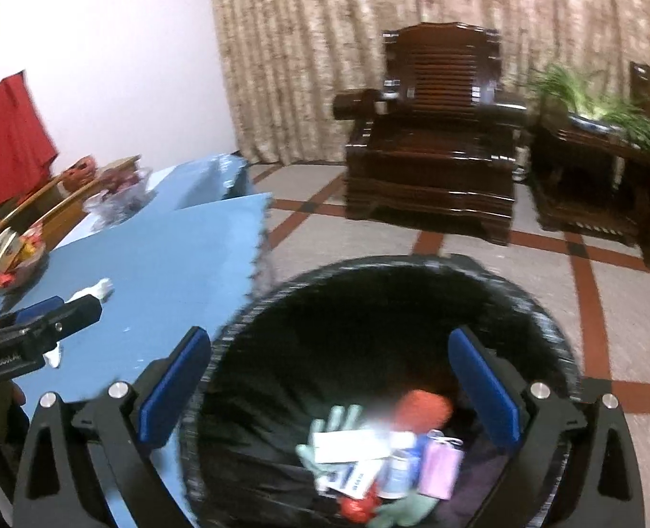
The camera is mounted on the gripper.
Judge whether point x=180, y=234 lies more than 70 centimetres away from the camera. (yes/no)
no
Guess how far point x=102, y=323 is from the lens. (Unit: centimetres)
36.3
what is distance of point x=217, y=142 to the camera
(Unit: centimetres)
233.2
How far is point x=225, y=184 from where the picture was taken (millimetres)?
1031
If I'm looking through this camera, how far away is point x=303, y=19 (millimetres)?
1591
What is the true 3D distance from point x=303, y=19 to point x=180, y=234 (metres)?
2.035
